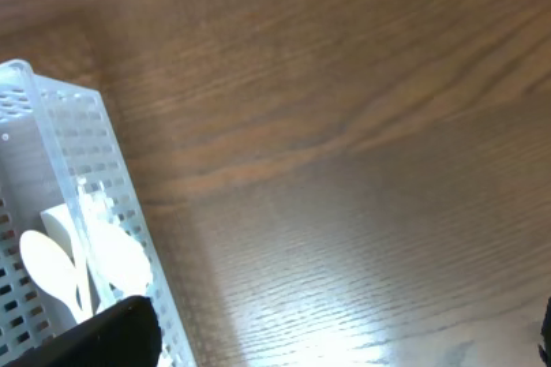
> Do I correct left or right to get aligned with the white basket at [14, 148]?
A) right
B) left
B)
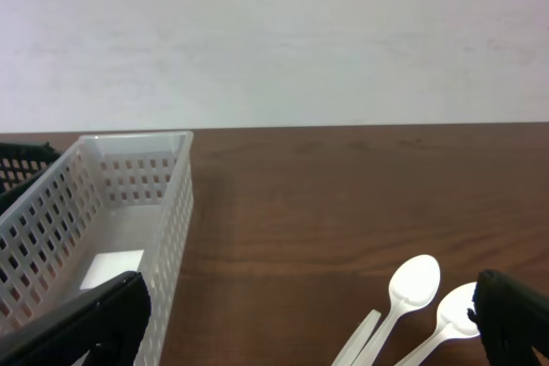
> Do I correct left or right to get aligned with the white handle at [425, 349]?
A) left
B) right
B)
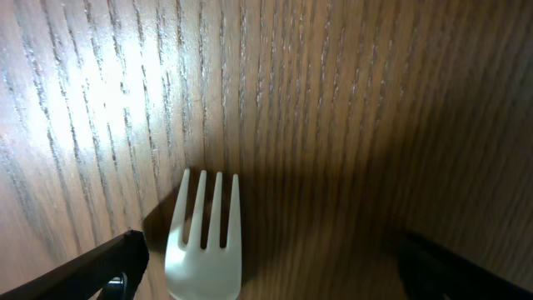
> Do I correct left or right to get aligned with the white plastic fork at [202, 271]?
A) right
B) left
B)
